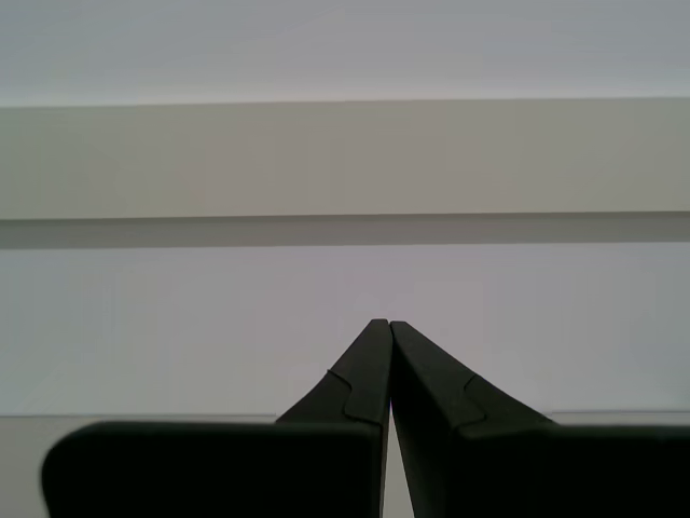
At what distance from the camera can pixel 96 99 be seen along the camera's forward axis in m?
0.427

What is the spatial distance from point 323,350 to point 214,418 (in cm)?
18.4

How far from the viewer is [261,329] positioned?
55.3 centimetres

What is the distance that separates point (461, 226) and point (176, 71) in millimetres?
358

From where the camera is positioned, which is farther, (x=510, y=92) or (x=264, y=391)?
(x=264, y=391)

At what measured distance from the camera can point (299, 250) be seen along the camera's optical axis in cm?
52.1

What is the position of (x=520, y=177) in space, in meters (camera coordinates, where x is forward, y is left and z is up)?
(0.450, -0.182, 0.090)

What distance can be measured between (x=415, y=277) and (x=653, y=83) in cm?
32.5

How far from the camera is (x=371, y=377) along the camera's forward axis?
7.2cm

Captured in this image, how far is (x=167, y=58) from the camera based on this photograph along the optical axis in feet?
1.365

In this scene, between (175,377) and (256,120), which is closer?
(256,120)

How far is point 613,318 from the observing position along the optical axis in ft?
1.796

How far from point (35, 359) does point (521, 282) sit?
65.9 cm

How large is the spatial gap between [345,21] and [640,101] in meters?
0.313

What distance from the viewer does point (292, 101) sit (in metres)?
0.422

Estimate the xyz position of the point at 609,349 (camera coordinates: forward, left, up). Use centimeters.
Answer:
(56.1, -35.0, -11.9)

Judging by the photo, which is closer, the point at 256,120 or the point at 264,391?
the point at 256,120

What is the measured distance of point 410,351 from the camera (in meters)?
0.085

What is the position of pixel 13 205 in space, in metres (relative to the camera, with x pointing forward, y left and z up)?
(0.465, 0.381, 0.063)

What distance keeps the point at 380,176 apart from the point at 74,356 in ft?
1.565

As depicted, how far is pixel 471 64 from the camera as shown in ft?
1.370
